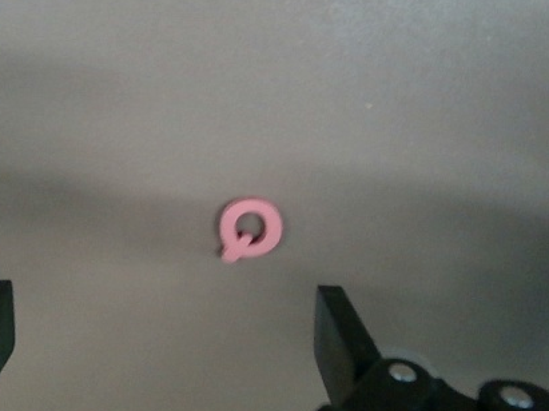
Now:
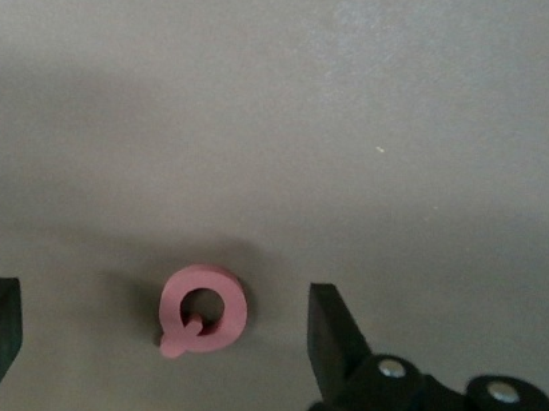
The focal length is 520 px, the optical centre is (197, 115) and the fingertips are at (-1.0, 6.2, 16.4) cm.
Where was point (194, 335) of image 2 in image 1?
[246, 245]
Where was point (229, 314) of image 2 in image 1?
[270, 228]
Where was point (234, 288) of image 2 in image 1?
[272, 211]
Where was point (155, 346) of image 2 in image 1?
[217, 256]
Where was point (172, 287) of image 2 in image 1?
[227, 214]
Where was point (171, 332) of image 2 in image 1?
[229, 246]
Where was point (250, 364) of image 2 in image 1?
[287, 263]
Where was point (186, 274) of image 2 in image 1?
[236, 203]
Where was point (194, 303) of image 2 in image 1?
[244, 222]
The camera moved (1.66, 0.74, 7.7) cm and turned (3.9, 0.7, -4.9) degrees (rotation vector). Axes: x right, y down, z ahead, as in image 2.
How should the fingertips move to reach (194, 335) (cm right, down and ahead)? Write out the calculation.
Match in image 1: (246, 245)
Lens distortion: small
With the camera's turn undone = (246, 245) rotated by (-3.9, -0.7, 4.9) degrees = (227, 287)
Parallax in y = 287 - 335 = -48 px
Pixels from centre = 287 - 115 = 172 px
Depth = (focal length * move down - pixels from centre * move ahead) / parallax = (520 * 0.74 - 172 * 7.7) / (-48) = (384.8 - 1324.4) / (-48) = -939.6 / (-48) = 19.6 cm
Right of the camera = (x - centre x) * depth / focal length = (194 - 197) * 19.6 / 520 = -0.1 cm
Down from the camera = (y - centre y) * depth / focal length = (335 - 115) * 19.6 / 520 = 8.3 cm
Offset = (right, down, depth) - fingertips = (-0.1, 8.3, 19.6) - (-1.0, 6.2, 16.4) = (0.9, 2.1, 3.2) cm
Between the fingers? no
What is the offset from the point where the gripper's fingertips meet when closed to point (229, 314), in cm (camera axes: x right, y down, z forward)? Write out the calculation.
Match in image 1: (270, 228)
Lens distortion: small
With the camera's turn undone = (270, 228) rotated by (-3.9, -0.7, 4.9) degrees = (253, 271)
Parallax in y = 271 - 314 = -43 px
Pixels from centre = 271 - 115 = 156 px
Depth = (focal length * move down - pixels from centre * move ahead) / parallax = (520 * 0.74 - 156 * 7.7) / (-43) = (384.8 - 1201.2) / (-43) = -816.4 / (-43) = 19.0 cm
Right of the camera = (x - centre x) * depth / focal length = (229 - 197) * 19.0 / 520 = 1.2 cm
Down from the camera = (y - centre y) * depth / focal length = (314 - 115) * 19.0 / 520 = 7.3 cm
Offset = (right, down, depth) - fingertips = (1.2, 7.3, 19.0) - (-1.0, 6.2, 16.4) = (2.2, 1.1, 2.6) cm
Between the fingers? no
